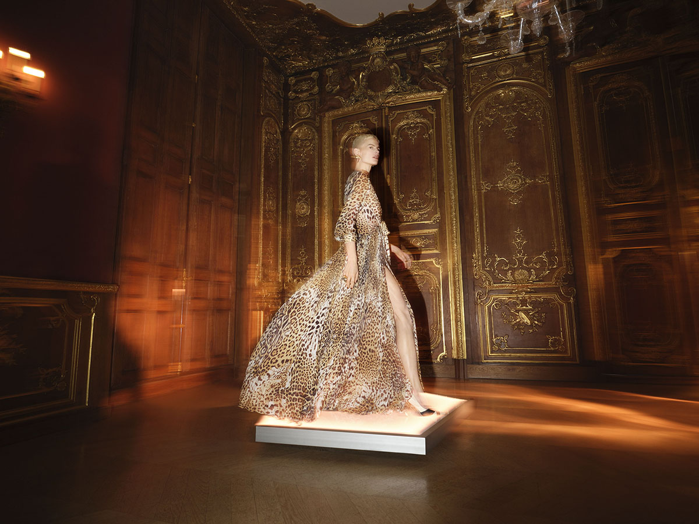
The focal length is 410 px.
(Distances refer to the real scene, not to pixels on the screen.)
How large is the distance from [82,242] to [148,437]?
1318mm

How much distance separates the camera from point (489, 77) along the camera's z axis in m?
5.11

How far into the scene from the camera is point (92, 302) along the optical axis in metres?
2.62

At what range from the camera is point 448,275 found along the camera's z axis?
196 inches

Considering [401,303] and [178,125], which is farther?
[178,125]

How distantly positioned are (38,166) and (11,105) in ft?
1.11

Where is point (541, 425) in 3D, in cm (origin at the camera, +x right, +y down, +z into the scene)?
(114, 97, 243)

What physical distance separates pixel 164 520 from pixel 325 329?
45.0 inches

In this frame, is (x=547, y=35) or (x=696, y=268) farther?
(x=547, y=35)

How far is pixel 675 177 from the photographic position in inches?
167

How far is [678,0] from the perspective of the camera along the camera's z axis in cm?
435

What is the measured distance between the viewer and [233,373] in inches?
186

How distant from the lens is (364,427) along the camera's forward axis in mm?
2037

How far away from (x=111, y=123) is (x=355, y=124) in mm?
3342

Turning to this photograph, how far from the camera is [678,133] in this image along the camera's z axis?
4.27 m

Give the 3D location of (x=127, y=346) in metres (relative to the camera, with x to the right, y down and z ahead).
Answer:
(-1.83, 0.69, 3.37)

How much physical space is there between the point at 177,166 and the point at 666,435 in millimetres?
4316

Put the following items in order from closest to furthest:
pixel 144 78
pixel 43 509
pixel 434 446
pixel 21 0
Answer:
pixel 43 509 → pixel 434 446 → pixel 21 0 → pixel 144 78

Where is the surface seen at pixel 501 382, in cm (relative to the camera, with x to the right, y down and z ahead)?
(163, 129, 440)

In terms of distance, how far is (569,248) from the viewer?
457 centimetres

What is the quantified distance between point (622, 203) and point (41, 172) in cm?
516

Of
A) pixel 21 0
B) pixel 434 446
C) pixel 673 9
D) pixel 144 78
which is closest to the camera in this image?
pixel 434 446

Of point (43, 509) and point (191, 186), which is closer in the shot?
point (43, 509)
